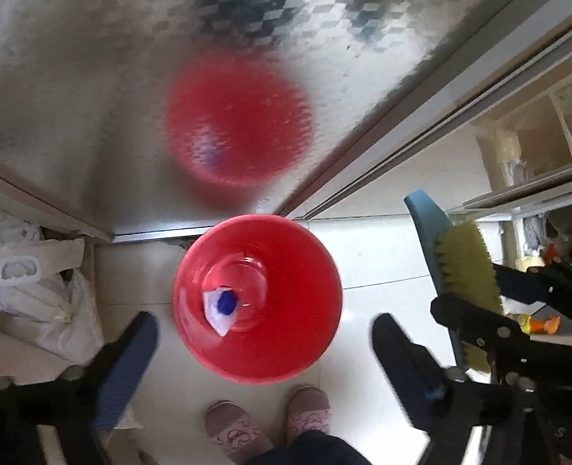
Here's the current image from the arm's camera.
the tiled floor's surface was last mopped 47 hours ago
Question: Tell me how far into the scene the brush near column 465, row 276 sits, measured from the camera. No need to be exact.
Answer: ~12cm

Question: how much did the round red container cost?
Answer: i can't tell its price from a photo.

Question: Order the point near column 223, row 305 and pixel column 353, row 337 by distance to the camera: which is closest?
Answer: The point near column 223, row 305

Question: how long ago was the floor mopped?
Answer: 47 hours ago

Question: The red plastic basin near column 305, row 340 or the point near column 118, row 85, farther from camera?
Answer: The red plastic basin

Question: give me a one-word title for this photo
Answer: cleaning

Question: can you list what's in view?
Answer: there's a red basin with something small and blue and white in it, a brush with yellow bristles, a shiny metal surface, a pale tiled floor, someone's feet in pinkish shoes, and black gripper parts.

